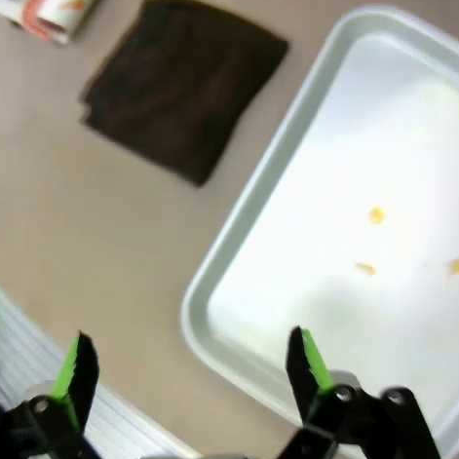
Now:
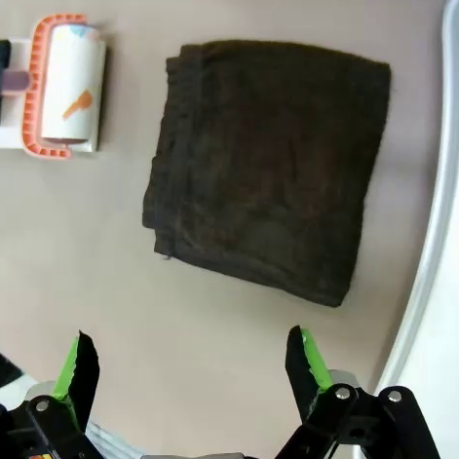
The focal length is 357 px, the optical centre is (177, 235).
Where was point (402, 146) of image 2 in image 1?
[277, 94]
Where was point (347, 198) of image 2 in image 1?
[225, 113]
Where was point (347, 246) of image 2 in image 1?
[215, 145]
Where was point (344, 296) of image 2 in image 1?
[204, 182]
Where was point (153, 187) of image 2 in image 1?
[96, 76]
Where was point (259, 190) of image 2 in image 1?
[169, 94]
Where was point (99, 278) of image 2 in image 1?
[29, 138]
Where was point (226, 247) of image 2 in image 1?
[132, 127]
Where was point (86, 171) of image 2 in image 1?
[54, 57]
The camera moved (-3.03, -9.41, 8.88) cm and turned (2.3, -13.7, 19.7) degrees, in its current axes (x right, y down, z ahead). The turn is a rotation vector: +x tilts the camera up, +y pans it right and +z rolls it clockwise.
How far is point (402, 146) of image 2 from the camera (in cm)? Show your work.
In image 1: (277, 94)
Lens distortion: too large to triangulate
Depth by eye ~ 18.9 cm
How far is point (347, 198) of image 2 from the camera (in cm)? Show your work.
In image 1: (225, 113)
Lens distortion: too large to triangulate
Depth by eye ~ 20.7 cm
